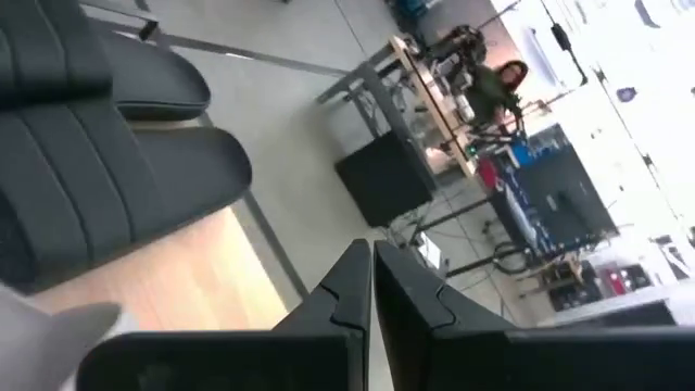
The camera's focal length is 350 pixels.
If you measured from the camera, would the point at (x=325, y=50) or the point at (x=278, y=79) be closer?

point at (x=278, y=79)

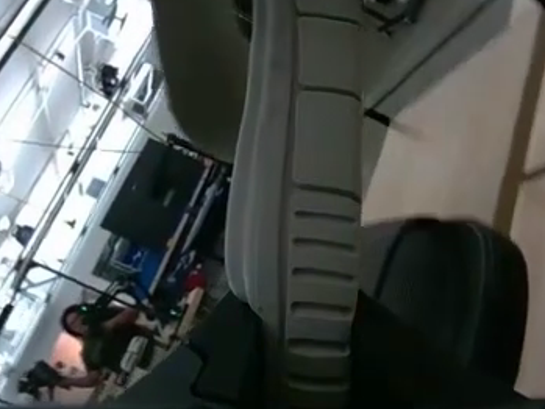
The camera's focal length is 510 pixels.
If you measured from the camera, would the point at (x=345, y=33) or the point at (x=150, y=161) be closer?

point at (x=345, y=33)

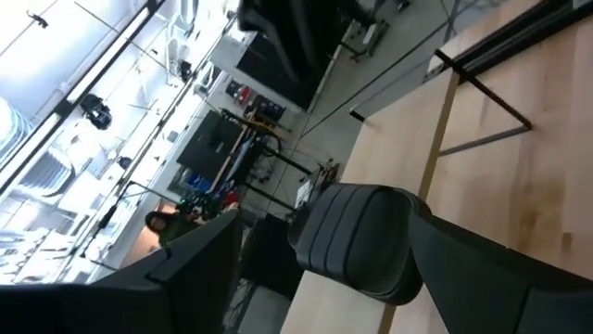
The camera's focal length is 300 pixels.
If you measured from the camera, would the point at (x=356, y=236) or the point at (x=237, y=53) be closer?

point at (x=356, y=236)

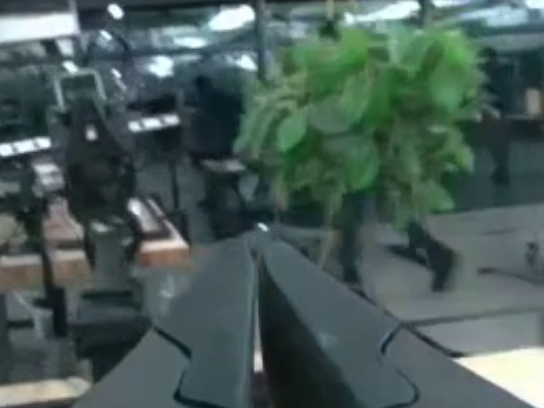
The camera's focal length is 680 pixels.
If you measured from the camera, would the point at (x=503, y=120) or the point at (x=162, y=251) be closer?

point at (x=162, y=251)

